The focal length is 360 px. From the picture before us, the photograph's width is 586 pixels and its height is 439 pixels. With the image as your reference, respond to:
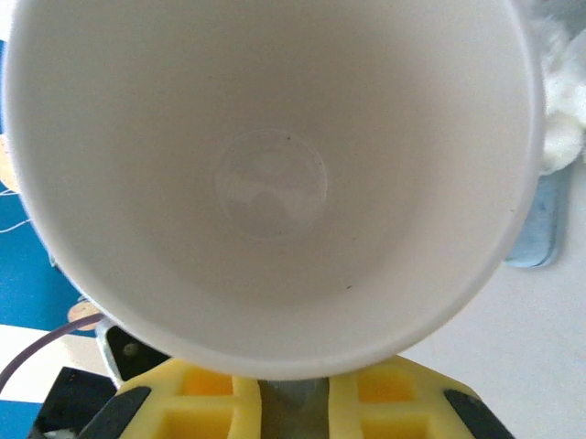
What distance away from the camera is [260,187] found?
4.72 inches

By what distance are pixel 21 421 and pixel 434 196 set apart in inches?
30.07

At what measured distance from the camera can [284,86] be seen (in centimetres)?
9.8

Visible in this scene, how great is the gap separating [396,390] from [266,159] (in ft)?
0.258

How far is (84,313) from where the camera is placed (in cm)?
57.5

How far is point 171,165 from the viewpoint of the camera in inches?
3.51

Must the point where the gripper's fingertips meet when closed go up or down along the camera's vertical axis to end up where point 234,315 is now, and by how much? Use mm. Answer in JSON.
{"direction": "up", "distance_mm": 19}

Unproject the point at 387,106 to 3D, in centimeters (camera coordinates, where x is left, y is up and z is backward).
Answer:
(-2.3, 2.7, -8.4)

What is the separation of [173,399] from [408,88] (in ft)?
0.246

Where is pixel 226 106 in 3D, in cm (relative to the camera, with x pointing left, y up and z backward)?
(1.8, 3.2, -10.0)

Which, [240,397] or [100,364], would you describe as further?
[100,364]

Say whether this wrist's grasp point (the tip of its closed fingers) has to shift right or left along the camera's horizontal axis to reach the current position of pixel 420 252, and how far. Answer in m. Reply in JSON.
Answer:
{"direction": "right", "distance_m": 0.021}

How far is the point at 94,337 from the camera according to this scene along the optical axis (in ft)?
1.946

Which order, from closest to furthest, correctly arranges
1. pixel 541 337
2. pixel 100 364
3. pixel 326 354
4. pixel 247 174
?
pixel 326 354 < pixel 247 174 < pixel 541 337 < pixel 100 364

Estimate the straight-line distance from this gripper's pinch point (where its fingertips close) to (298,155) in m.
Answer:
0.061

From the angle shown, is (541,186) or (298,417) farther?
(541,186)

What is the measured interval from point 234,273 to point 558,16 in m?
0.349

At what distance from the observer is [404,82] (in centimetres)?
7.6

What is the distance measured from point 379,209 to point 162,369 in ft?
0.190

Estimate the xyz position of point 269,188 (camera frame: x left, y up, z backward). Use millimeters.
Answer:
(7, 10, -120)

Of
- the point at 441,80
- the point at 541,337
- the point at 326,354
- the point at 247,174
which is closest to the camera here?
the point at 326,354

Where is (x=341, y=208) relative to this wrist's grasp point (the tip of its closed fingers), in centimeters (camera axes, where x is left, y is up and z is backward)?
(-1.3, 3.7, -0.9)

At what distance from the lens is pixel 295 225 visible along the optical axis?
0.389 ft

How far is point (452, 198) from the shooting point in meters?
0.063

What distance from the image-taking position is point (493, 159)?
2.24 inches

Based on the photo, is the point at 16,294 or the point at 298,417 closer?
the point at 298,417

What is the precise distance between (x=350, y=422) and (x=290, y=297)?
22 millimetres
